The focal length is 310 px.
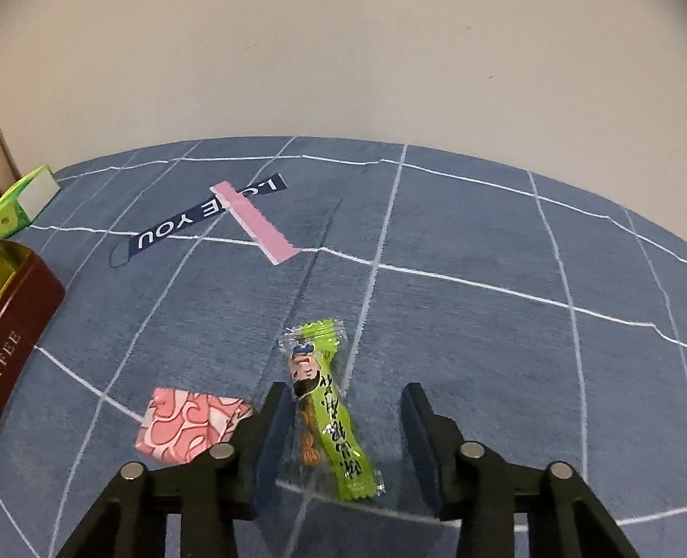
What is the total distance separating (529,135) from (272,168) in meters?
0.244

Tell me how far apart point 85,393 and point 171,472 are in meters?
0.129

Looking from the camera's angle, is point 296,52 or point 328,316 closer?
point 328,316

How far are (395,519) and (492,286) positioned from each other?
0.436 feet

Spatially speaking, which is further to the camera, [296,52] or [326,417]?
[296,52]

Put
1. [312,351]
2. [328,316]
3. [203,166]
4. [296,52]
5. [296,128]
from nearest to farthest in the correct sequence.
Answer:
[312,351], [328,316], [296,52], [203,166], [296,128]

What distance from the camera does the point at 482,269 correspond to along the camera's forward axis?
0.175m

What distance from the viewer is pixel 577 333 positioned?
0.141 meters

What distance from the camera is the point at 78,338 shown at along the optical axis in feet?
0.505

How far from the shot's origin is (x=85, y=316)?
0.546 feet

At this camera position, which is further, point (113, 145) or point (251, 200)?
point (113, 145)

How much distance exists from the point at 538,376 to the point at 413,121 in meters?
0.249

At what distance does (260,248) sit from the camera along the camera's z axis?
19.4 centimetres

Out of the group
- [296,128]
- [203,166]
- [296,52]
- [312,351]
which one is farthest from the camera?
[296,128]

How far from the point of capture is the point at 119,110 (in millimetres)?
328

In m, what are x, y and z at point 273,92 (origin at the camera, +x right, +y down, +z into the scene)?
(-0.073, -0.200, 0.285)

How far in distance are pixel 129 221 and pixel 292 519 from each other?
272 mm

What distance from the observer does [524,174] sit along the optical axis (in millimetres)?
255

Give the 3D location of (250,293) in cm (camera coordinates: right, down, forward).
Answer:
(-5.2, 0.7, 17.0)

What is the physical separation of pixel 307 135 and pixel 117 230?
0.705 ft

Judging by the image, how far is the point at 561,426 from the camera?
10.9 cm

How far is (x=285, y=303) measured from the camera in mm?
164

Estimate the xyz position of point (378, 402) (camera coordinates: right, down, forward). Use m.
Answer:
(0.015, 0.053, 0.126)
